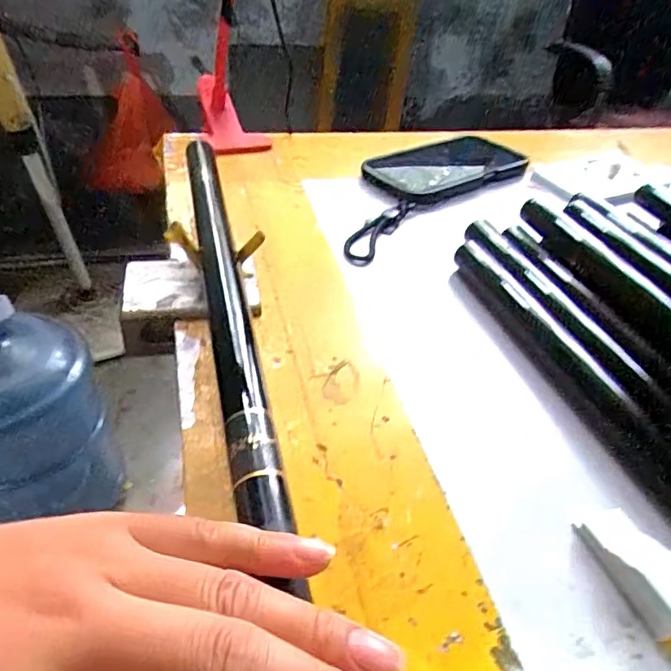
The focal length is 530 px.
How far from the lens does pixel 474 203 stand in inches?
18.70

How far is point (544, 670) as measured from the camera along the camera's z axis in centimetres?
18.9

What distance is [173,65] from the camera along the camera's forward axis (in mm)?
1362

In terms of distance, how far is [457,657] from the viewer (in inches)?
7.49

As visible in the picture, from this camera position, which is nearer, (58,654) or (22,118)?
(58,654)

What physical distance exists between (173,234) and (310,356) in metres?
0.107

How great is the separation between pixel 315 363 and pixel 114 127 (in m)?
1.234

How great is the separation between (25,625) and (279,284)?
9.52 inches

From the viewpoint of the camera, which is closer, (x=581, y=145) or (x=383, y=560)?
(x=383, y=560)

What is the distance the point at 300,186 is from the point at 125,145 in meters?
0.999

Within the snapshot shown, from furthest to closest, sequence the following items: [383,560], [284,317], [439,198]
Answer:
[439,198], [284,317], [383,560]

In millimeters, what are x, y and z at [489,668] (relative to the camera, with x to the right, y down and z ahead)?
(55, 119, 189)

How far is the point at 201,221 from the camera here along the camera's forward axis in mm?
356

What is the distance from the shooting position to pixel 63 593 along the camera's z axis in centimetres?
14.1

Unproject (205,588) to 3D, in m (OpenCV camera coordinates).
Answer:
(-0.037, 0.071, 0.149)

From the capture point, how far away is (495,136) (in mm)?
571

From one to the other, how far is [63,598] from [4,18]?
143.2 cm

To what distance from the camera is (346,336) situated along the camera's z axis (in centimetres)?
30.9

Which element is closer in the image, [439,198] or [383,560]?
[383,560]

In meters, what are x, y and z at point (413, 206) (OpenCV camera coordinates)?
(0.064, -0.105, 0.433)

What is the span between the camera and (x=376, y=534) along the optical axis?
223 mm

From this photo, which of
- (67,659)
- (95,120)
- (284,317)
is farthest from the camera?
(95,120)

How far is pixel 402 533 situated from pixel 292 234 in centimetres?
24.4
